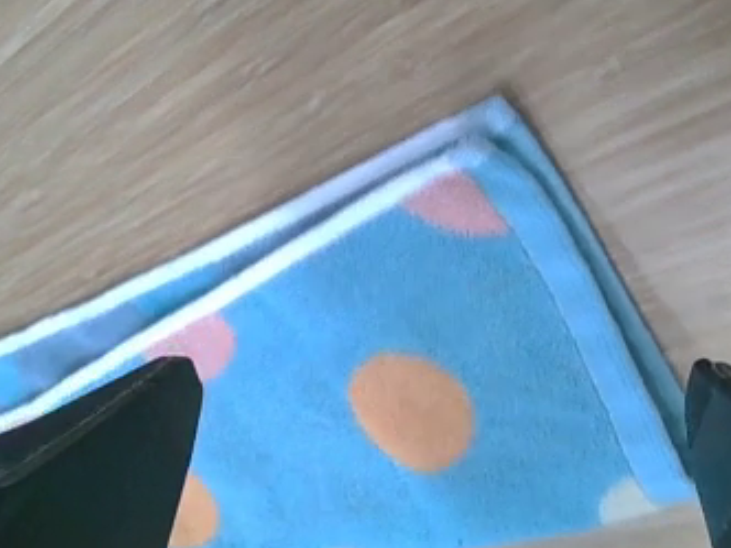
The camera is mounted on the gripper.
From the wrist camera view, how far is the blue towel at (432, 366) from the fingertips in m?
Approximately 0.12m.
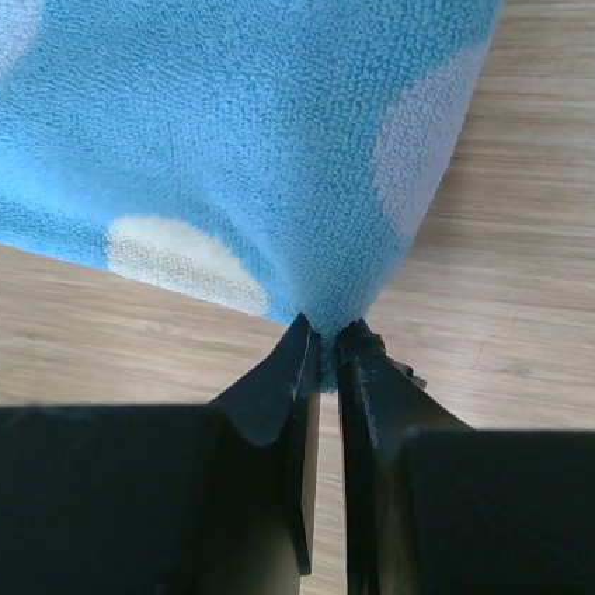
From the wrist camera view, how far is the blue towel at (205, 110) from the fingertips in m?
Approximately 0.06m.
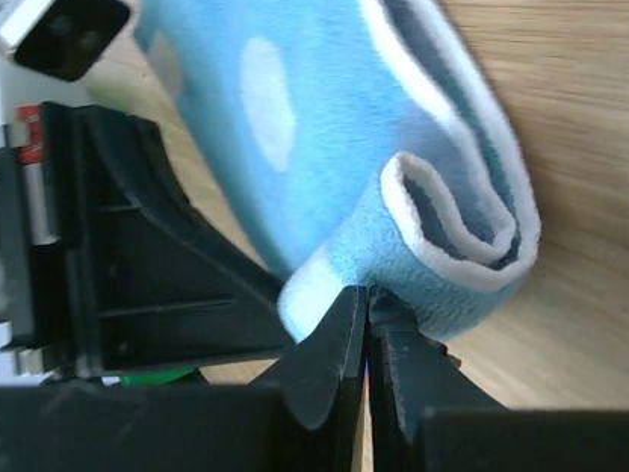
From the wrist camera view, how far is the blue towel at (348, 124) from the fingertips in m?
Approximately 0.05m.
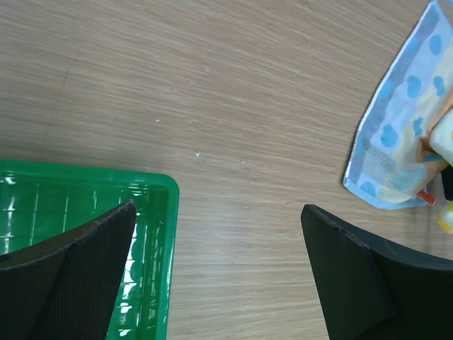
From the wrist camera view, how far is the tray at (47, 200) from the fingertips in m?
Approximately 0.22m.
